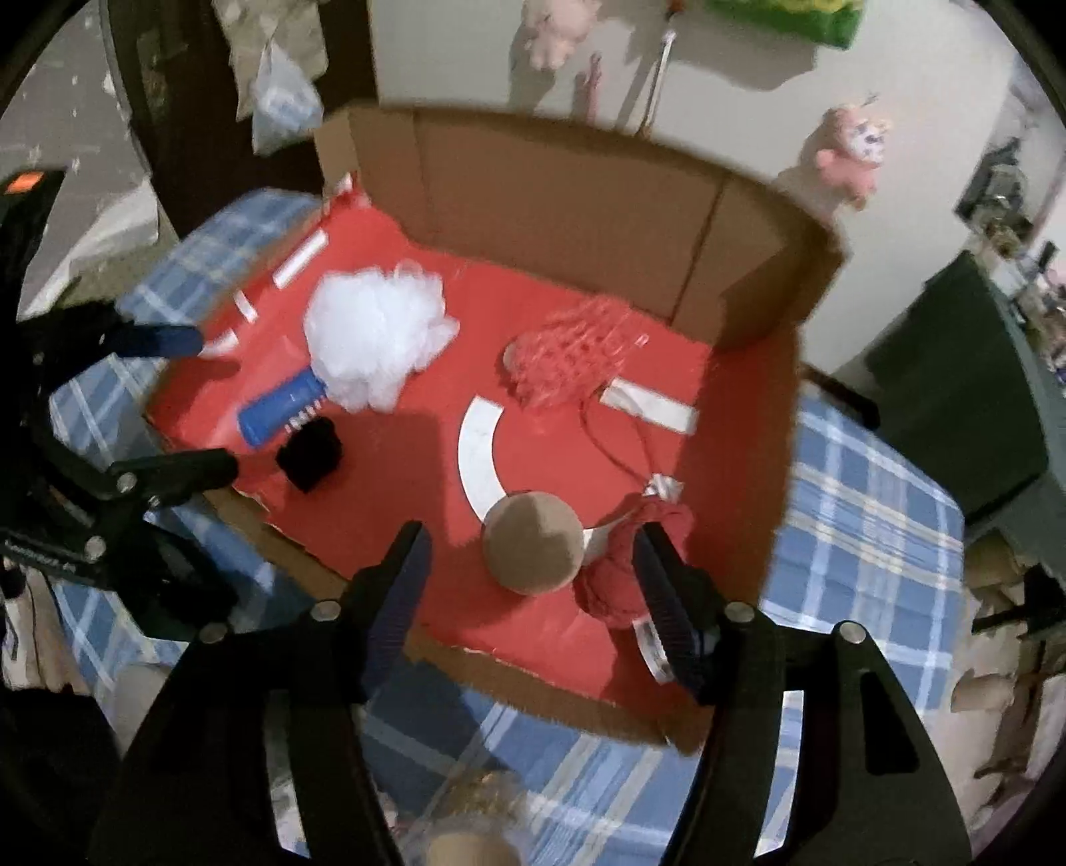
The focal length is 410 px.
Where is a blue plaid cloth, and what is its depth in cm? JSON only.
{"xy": [867, 539], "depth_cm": 21.7}
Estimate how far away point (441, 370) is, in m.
0.269
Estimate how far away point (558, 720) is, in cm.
13.9
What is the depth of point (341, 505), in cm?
22.0
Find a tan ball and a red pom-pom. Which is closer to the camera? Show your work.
Tan ball: pixel (534, 542), depth ≈ 20.7 cm
Red pom-pom: pixel (608, 590), depth ≈ 18.1 cm
Compare the depths: 18.1 < 20.7
Answer: red pom-pom
